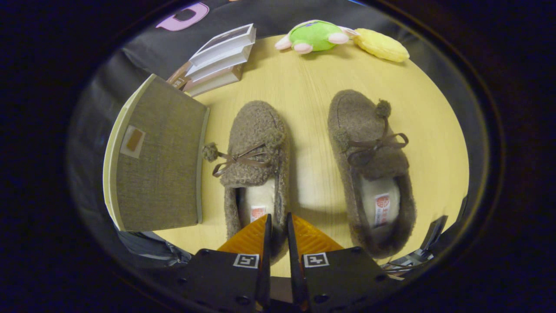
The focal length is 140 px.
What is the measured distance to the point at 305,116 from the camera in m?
0.211

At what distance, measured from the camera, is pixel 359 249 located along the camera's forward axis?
63mm

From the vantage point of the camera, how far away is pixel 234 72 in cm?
25.2

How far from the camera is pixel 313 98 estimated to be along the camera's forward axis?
8.55 inches

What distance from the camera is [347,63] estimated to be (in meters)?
0.223

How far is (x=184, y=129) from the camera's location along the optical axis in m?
0.210

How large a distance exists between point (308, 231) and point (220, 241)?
0.557ft

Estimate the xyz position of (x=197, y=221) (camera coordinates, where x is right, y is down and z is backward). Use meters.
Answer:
(-0.152, 0.123, -0.204)

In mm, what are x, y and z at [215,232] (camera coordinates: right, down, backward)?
(-109, 133, -189)

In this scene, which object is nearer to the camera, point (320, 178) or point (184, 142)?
point (320, 178)

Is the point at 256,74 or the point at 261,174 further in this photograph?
the point at 256,74

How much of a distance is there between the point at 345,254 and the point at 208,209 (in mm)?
216

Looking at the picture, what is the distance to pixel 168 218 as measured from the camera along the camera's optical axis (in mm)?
148

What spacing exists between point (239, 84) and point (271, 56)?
152mm

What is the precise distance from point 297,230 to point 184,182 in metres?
0.205

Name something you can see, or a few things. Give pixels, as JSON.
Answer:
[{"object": "green plush toy", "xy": [315, 35]}, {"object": "storage box", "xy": [156, 160]}, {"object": "yellow plush toy", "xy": [382, 45]}]

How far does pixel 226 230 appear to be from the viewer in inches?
7.35
